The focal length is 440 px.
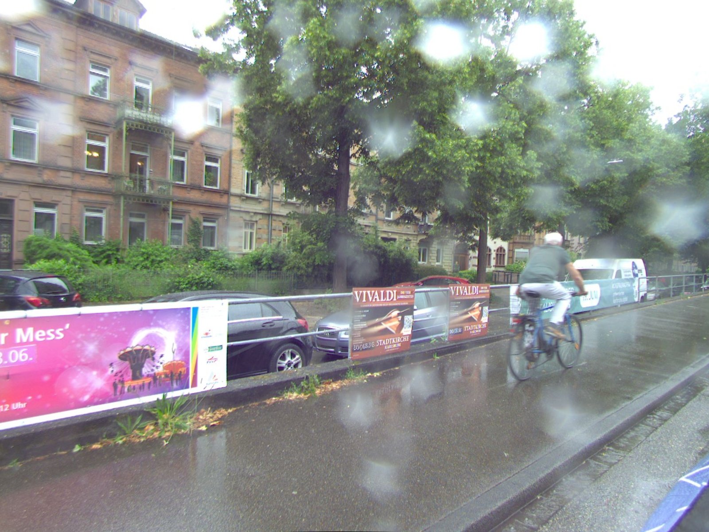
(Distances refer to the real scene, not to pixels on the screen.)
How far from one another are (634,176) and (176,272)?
97.1 ft

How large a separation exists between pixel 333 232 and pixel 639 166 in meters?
22.7

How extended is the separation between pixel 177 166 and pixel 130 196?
422cm

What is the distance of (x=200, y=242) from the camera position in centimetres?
2602

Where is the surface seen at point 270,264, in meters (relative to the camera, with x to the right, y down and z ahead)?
(-4.46, -0.08, 23.22)

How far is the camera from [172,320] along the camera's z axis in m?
3.81

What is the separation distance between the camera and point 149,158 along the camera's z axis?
23835 millimetres

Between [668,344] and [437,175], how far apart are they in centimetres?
637

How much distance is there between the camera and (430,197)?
12633 millimetres

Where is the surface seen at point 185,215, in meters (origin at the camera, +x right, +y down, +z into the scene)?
(-9.86, -2.84, 25.38)

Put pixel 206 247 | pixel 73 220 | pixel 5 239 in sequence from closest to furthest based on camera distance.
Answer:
pixel 5 239 → pixel 73 220 → pixel 206 247

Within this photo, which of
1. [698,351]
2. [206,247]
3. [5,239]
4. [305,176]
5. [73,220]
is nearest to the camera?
[698,351]

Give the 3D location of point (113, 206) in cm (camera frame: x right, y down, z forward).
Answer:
(-1266, -298, 2263)

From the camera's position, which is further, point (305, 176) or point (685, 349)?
point (305, 176)

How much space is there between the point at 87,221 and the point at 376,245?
15972 millimetres

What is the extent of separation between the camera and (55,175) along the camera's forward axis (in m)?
20.7

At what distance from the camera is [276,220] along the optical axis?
29570mm

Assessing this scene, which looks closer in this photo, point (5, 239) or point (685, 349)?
point (685, 349)

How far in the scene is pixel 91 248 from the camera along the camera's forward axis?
2171 cm

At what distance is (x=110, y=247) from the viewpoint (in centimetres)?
2144

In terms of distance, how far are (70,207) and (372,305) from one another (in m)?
21.5

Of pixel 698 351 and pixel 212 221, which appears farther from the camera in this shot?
pixel 212 221

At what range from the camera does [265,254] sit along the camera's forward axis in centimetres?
2345
